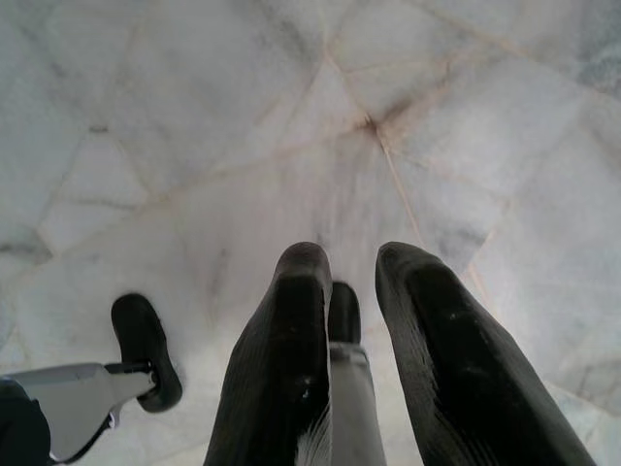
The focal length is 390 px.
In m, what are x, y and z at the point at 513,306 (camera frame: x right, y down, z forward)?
(0.335, 0.129, 0.645)

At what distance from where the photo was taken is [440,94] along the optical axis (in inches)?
25.98

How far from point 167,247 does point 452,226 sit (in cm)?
48.0

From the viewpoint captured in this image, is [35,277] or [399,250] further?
[35,277]

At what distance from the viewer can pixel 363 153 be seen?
2.160 feet

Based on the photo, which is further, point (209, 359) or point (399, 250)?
point (209, 359)

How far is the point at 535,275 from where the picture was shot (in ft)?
2.114

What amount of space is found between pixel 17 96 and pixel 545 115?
0.915 metres

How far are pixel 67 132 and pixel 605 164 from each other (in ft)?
3.020

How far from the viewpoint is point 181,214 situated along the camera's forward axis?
2.183 feet

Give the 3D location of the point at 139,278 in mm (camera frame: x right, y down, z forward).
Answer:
(-292, 84, 663)

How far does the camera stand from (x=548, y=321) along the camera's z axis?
0.642m

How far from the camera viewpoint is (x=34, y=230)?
2.216 feet

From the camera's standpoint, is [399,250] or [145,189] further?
[145,189]

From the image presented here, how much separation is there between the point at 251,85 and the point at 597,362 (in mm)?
734

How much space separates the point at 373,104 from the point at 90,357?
64.5cm

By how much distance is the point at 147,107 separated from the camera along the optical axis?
67.8 cm

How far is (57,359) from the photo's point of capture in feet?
2.181

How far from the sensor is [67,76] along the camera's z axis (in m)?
0.689

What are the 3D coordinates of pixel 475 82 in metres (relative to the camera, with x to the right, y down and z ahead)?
(0.279, -0.248, 0.660)

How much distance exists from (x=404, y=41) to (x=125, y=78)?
0.488 metres
